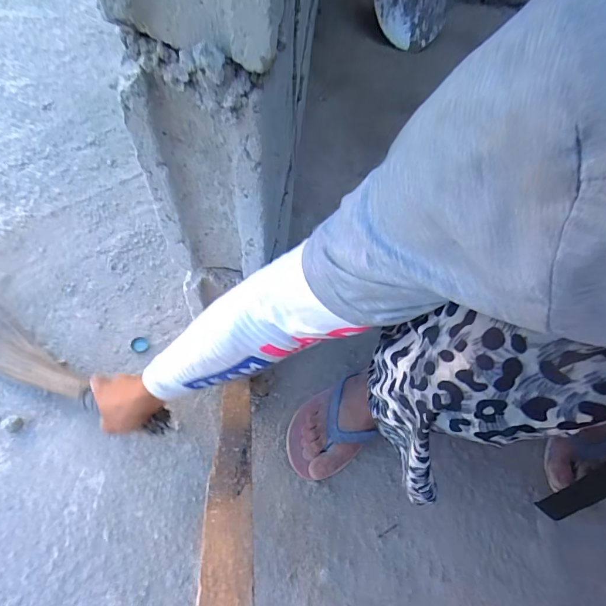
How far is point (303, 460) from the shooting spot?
530 millimetres

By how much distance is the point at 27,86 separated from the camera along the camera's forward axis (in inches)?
41.49

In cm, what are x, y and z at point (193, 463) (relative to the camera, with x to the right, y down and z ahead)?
(-15.5, 23.0, 52.5)

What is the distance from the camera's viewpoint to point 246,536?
34.6cm

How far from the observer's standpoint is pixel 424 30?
1.299 metres

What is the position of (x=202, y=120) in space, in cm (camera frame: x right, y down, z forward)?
(-7.1, -12.4, 29.1)

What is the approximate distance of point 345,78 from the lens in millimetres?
1180

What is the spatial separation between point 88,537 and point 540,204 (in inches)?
23.23

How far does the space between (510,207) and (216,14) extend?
20.2 centimetres

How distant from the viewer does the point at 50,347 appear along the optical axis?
62.1 centimetres

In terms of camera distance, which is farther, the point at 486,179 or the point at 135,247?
the point at 135,247

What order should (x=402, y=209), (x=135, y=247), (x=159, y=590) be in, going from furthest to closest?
(x=135, y=247) → (x=159, y=590) → (x=402, y=209)

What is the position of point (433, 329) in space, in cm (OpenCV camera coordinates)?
(7.1, 1.6, 21.3)

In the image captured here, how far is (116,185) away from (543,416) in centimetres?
88.2

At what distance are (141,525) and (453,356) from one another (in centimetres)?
48.5

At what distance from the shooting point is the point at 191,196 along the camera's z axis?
1.146ft

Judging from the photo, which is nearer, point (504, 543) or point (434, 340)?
point (434, 340)

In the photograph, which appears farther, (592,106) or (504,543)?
(504,543)

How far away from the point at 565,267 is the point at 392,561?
1.661 ft

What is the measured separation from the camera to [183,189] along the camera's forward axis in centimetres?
34.2

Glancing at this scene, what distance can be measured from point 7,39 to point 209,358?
1345 mm

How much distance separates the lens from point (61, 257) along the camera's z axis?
2.385 feet

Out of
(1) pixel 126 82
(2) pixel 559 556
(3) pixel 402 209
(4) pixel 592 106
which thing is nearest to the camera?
(4) pixel 592 106
